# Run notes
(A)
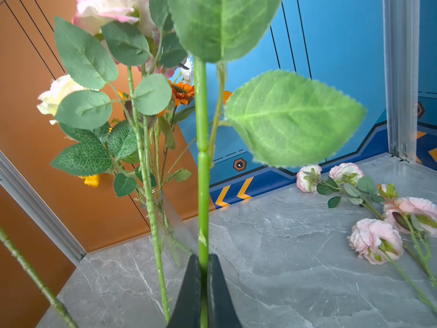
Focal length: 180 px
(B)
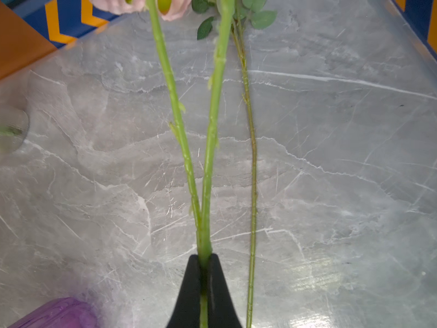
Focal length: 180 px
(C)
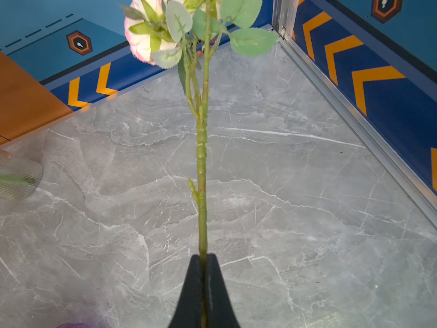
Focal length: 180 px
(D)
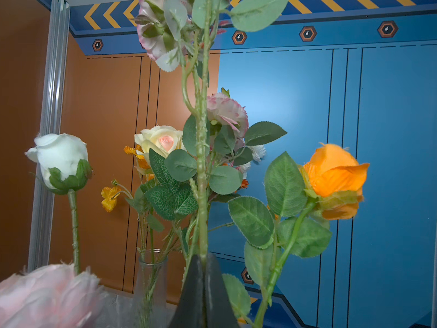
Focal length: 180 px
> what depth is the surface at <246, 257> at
The surface at <246, 257> sits about 0.155 metres away.
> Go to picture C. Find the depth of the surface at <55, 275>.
Estimated at 0.290 metres.
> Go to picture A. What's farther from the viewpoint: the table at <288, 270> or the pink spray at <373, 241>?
The table sits farther back.
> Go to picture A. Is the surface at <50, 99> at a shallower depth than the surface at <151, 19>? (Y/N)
N
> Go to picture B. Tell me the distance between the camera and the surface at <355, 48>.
Its depth is about 0.249 metres.
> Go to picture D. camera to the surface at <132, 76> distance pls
Its depth is about 0.617 metres.
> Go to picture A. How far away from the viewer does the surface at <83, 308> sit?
0.502 metres.
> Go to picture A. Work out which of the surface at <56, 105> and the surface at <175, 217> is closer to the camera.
The surface at <56, 105> is nearer the lens.
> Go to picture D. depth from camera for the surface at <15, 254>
The depth is 0.575 metres.
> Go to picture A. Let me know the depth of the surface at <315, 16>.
Depth: 0.465 metres.
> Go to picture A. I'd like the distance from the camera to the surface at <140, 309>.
The depth is 0.441 metres.
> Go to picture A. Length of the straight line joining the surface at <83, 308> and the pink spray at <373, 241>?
It's about 0.715 metres.
